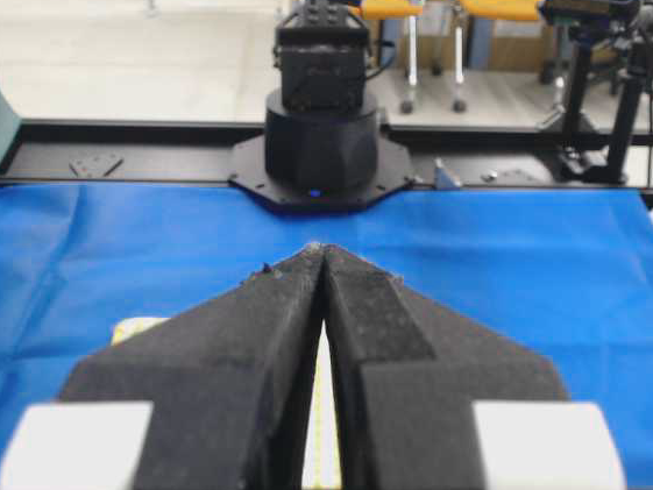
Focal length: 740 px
- When you look at this picture and think about how far things are from the camera, which would you say is nearer, the spot at (51, 373) or the spot at (290, 165)?
a. the spot at (51, 373) b. the spot at (290, 165)
- a
- Work out how far the spot at (438, 42) is from the camera's viewpoint.
a. 187.5 inches b. 372.8 inches c. 264.4 inches d. 133.0 inches
- d
- Check: the spot at (172, 99) nearer than 61 inches to camera?
a. Yes b. No
- b
- How far is the spot at (591, 278) away from the spot at (290, 165)?
a. 5.7 inches b. 12.0 inches
- b
- Which object has the greater depth, the spot at (591, 278) or the spot at (9, 194)?
a. the spot at (591, 278) b. the spot at (9, 194)
- b
